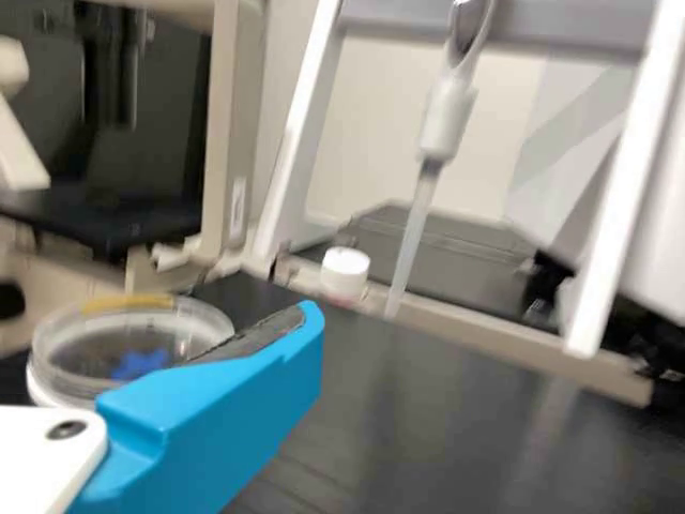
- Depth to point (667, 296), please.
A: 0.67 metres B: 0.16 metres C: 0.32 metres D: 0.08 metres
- C
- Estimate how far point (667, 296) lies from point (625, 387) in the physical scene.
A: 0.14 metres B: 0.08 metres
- B
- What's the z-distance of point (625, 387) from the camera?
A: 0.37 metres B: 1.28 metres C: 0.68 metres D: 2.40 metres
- A
